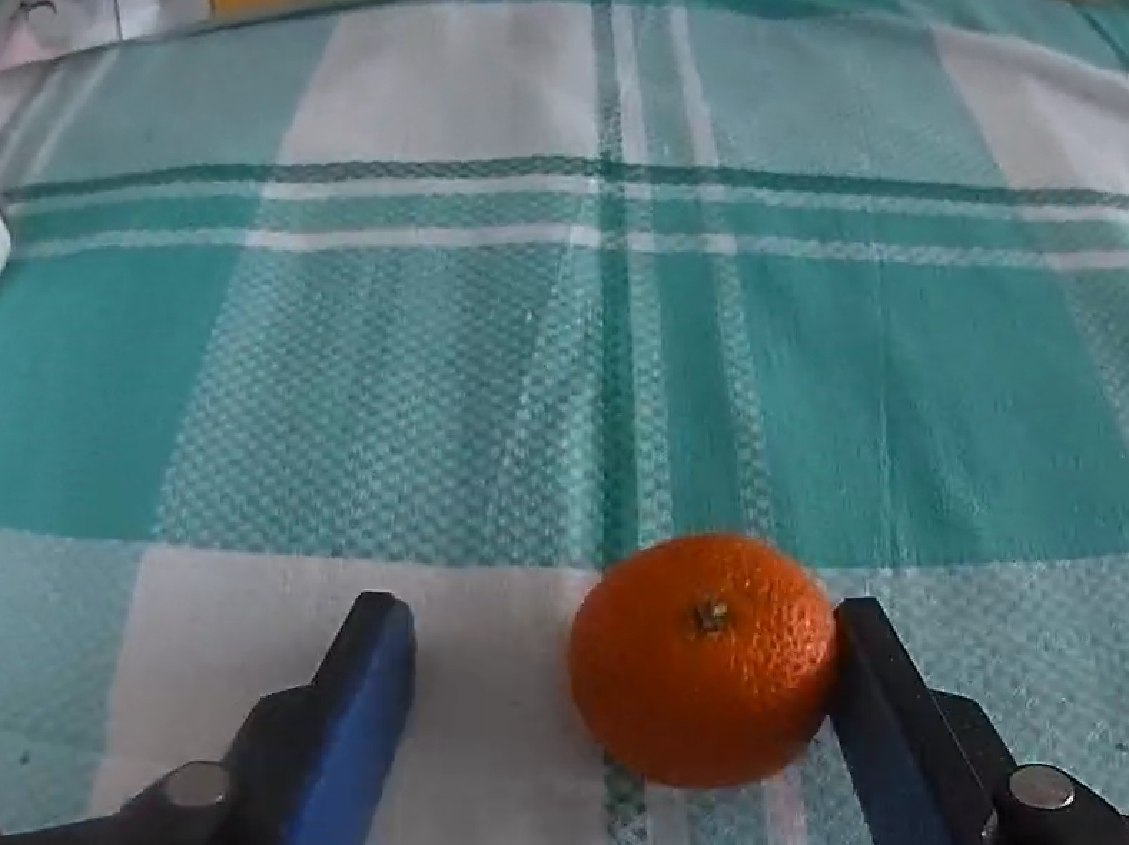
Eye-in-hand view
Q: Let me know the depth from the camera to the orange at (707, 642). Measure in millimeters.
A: It's about 101mm away.
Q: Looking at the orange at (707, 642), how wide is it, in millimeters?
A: 33mm, roughly.
